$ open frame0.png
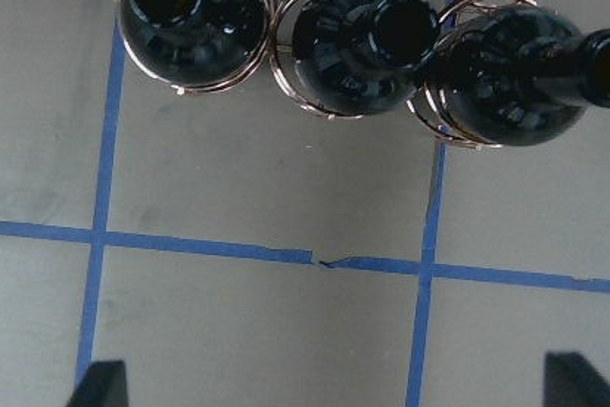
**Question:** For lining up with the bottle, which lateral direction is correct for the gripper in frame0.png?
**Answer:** right

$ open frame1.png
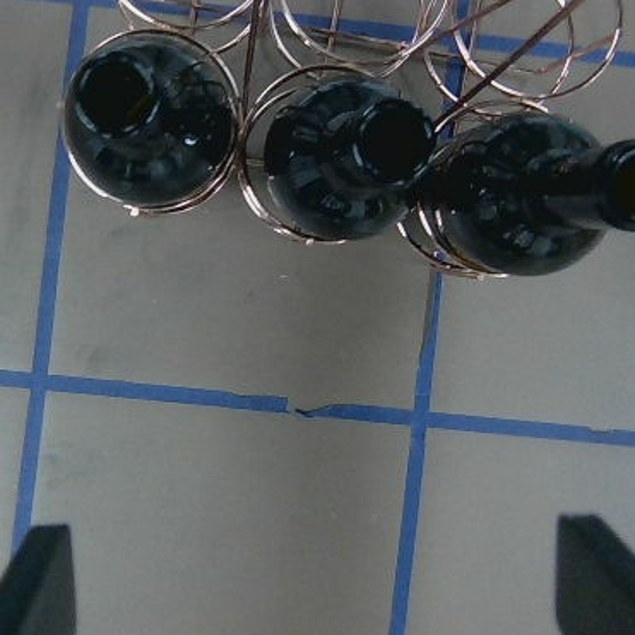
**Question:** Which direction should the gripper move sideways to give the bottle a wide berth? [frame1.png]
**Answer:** left

